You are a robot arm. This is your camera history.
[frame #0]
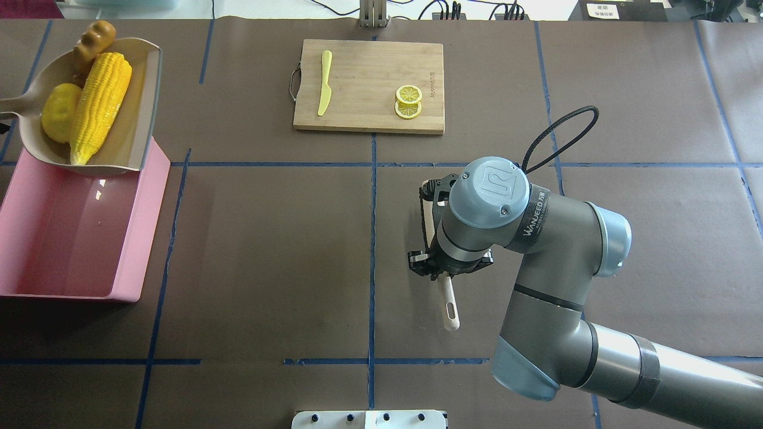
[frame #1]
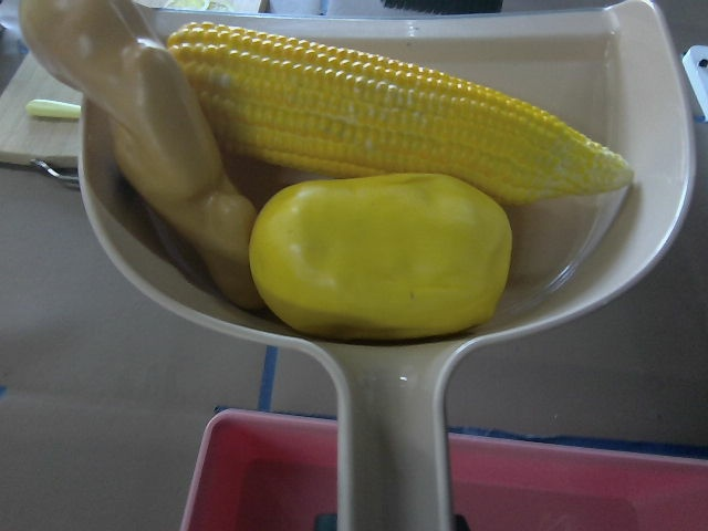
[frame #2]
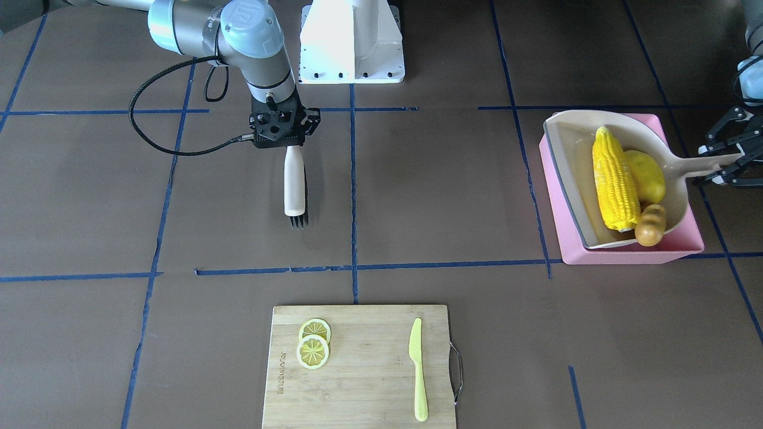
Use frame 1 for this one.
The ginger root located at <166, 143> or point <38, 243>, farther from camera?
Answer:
It would be point <38, 243>.
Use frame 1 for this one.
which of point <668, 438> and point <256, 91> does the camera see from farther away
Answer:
Probably point <668, 438>.
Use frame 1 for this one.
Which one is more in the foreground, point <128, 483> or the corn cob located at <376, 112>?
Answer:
Going with the corn cob located at <376, 112>.
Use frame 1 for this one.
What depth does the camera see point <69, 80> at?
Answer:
Roughly 15.6 centimetres from the viewpoint.
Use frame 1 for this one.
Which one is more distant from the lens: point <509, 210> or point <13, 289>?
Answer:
Point <13, 289> is more distant.
